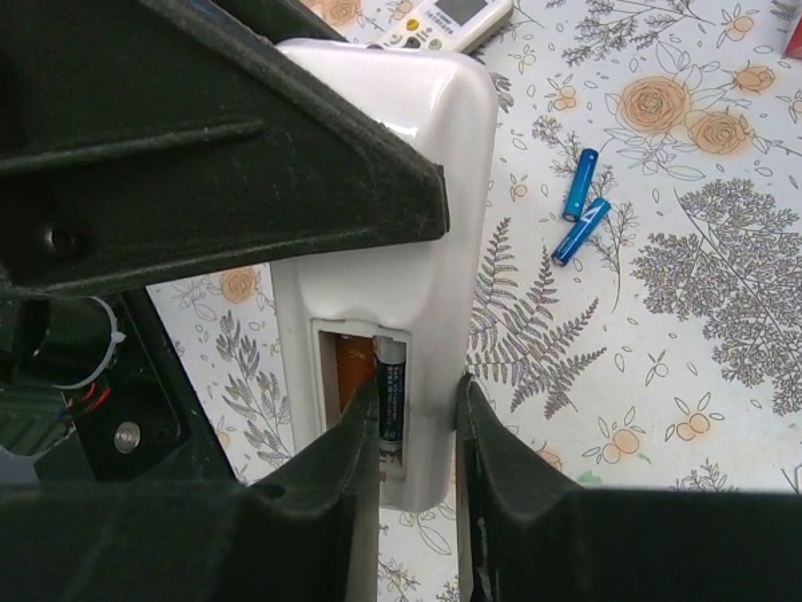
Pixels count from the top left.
The approach-axis offset between the TCP and the white remote control at (441, 26) is 28.3 centimetres.
The arm's lateral step to align the jaws with the white remote control at (441, 26) is 0.9 centimetres right.
